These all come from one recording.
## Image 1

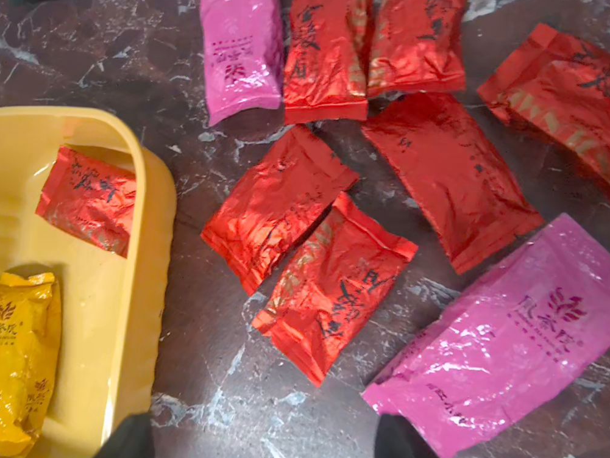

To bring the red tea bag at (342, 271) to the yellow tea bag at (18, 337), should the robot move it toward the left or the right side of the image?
Left.
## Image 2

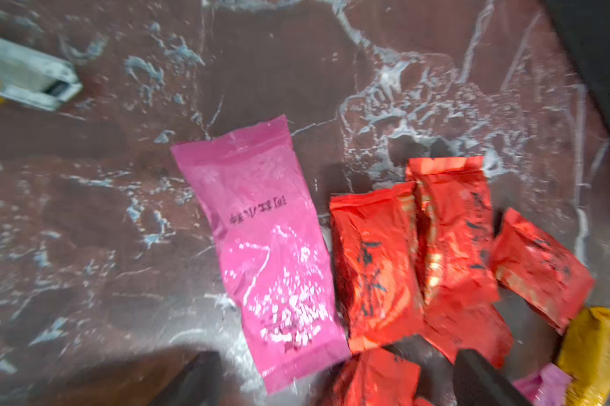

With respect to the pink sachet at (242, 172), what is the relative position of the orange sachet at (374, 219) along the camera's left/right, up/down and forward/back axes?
Right by 6.8 cm, down by 2.4 cm, forward by 3.6 cm.
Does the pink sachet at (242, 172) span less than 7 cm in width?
Yes.
